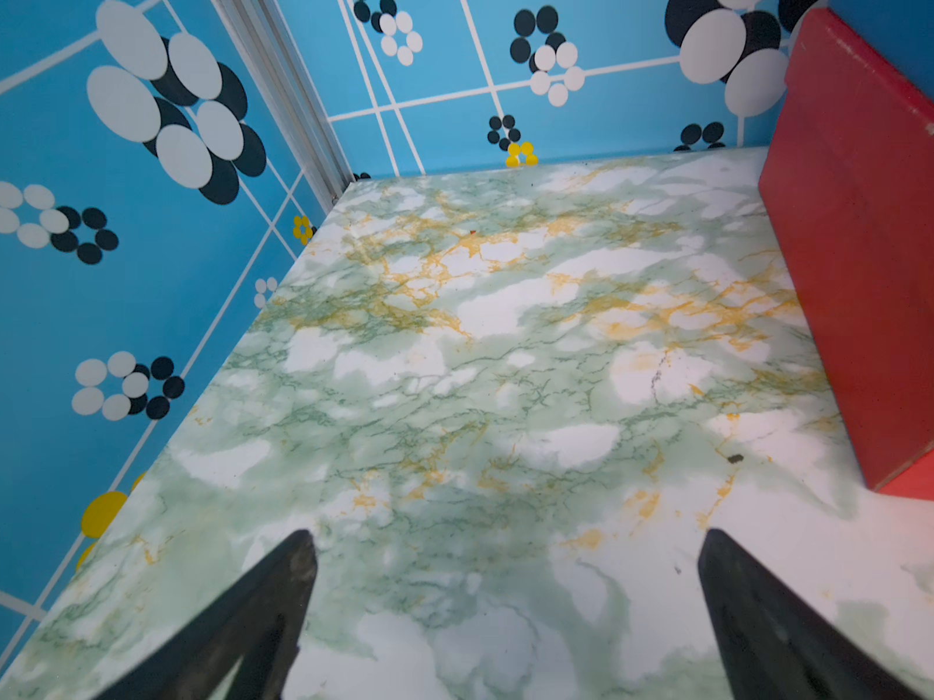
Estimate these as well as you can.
Query: Q: in the gripper's own frame, how should the end effector translate to align with the red shoebox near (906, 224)?
(A) left by 16.7 centimetres / up by 5.1 centimetres (B) right by 16.7 centimetres / up by 5.1 centimetres (C) right by 16.7 centimetres / down by 5.1 centimetres (D) left by 16.7 centimetres / down by 5.1 centimetres
Result: B
Query: How far must the end effector move forward until its tips are level with the red shoebox?
(A) 5.1 centimetres (B) 19.2 centimetres (C) 9.9 centimetres (D) 37.2 centimetres
Result: C
